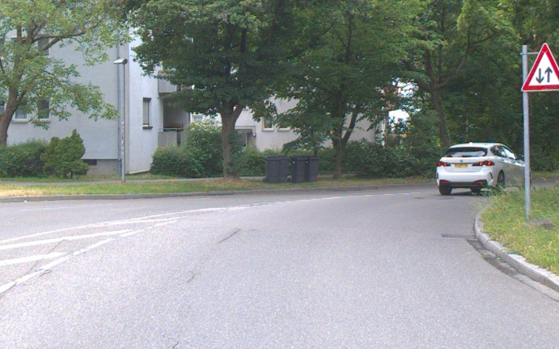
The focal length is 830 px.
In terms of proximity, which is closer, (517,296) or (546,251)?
(517,296)

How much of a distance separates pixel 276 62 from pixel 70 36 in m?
8.34

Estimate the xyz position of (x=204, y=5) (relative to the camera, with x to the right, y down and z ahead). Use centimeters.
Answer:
(-205, -444, 2264)

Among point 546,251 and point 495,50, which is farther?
point 495,50

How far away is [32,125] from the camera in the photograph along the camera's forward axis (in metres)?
38.1

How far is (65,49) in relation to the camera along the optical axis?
37697 mm

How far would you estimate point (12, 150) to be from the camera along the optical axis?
104 ft

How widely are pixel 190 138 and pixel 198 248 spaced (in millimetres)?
27330

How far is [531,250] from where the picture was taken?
33.7 ft

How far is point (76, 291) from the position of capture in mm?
7686

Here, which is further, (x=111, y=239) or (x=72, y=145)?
(x=72, y=145)

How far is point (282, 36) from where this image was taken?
91.9 ft

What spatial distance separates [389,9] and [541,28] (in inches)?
441

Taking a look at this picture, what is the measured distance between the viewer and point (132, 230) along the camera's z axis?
12.1 meters

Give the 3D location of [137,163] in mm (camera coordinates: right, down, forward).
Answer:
(-6530, -486, 38029)

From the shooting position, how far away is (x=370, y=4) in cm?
2575

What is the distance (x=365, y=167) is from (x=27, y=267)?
82.6 ft

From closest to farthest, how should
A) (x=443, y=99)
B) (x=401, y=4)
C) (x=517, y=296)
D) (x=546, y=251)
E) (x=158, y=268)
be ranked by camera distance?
(x=517, y=296)
(x=158, y=268)
(x=546, y=251)
(x=401, y=4)
(x=443, y=99)

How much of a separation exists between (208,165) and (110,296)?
30.2 meters

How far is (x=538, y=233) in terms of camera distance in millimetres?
11160

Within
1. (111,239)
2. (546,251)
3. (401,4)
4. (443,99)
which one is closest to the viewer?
(546,251)

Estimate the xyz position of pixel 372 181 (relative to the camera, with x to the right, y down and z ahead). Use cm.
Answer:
(355, 25, 3205)

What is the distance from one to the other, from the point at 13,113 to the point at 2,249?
79.9 feet
